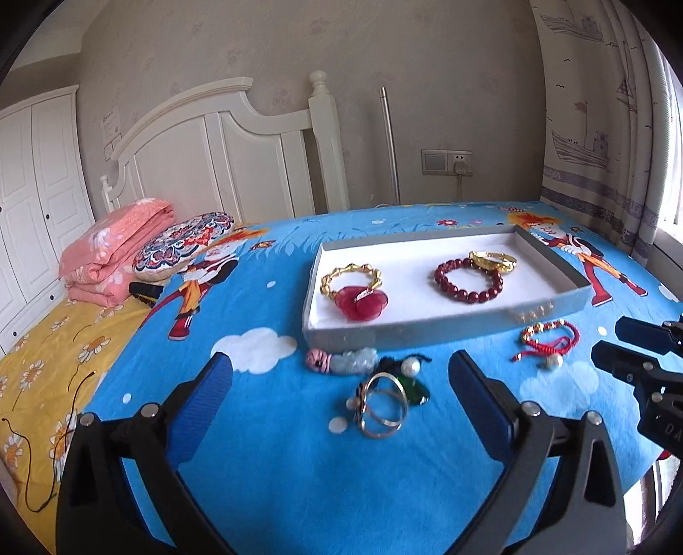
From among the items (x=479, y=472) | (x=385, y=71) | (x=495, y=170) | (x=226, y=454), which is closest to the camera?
(x=479, y=472)

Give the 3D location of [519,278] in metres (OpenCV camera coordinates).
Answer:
(0.207, -0.003, 0.254)

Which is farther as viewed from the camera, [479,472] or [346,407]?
[346,407]

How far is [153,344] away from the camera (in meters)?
0.248

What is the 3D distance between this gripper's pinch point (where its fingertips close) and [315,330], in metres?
0.066

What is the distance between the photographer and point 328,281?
300 mm

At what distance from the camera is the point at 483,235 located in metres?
0.324

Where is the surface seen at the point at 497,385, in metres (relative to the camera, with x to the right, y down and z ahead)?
(0.055, 0.037, 0.075)

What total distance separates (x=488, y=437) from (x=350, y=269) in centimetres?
26.1

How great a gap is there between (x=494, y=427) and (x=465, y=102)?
907 mm

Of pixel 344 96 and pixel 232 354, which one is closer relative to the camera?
pixel 232 354

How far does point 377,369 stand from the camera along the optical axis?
0.183m

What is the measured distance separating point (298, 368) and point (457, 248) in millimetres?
254

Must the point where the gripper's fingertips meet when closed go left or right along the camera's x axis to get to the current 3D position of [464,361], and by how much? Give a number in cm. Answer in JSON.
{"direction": "right", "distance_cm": 5.1}

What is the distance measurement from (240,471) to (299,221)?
44.4cm

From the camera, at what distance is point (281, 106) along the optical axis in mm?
766

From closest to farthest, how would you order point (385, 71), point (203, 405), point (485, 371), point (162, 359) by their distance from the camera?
point (203, 405)
point (485, 371)
point (162, 359)
point (385, 71)

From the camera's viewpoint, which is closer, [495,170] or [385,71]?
[385,71]

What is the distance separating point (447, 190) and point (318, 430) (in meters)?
0.846

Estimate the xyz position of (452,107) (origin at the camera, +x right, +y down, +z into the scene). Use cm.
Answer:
(35.6, -55.2, 65.2)

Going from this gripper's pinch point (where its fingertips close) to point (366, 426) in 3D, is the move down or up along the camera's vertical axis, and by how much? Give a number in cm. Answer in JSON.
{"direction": "down", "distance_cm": 5.9}

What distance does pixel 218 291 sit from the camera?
13.15 inches

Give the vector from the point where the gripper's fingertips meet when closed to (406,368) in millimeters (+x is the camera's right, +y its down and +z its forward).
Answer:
(46, 26, 43)

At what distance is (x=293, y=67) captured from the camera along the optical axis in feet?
2.227

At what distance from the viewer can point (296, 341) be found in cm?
23.2

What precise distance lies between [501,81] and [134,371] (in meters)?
1.112

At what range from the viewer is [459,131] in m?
0.687
